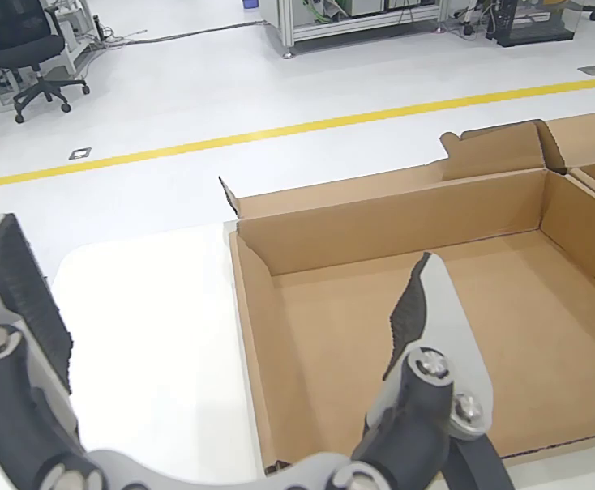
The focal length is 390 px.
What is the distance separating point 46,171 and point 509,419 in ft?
8.096

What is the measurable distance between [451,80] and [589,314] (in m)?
2.486

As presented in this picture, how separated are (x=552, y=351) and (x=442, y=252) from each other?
0.422 ft

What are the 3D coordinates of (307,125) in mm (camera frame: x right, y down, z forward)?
(58, -677, 2228)

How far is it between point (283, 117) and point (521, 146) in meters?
2.010

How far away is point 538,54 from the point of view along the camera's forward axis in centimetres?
273.0

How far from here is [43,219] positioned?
1.736 m

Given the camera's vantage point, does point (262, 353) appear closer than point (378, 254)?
Yes

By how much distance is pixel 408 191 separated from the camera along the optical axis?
40.3cm

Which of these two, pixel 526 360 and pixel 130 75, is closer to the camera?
pixel 526 360

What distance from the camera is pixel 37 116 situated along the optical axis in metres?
2.648

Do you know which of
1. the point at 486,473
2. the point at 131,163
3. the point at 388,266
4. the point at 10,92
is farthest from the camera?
the point at 10,92

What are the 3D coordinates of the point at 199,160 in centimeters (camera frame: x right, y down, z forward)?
(-51.8, -45.1, 201.3)

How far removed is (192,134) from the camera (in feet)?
7.355

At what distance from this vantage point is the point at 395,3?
10.167 ft

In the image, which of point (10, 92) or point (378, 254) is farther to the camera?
point (10, 92)

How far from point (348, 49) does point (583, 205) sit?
9.888 ft

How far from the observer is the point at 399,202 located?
40.5cm

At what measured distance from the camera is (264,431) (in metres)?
0.225

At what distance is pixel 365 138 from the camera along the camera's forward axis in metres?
2.084

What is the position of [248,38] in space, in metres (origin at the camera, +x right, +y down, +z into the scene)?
(-0.427, -1.877, 3.433)

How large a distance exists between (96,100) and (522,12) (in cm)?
309.5

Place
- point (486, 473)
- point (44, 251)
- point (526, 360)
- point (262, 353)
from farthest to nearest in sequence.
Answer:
point (44, 251), point (526, 360), point (262, 353), point (486, 473)
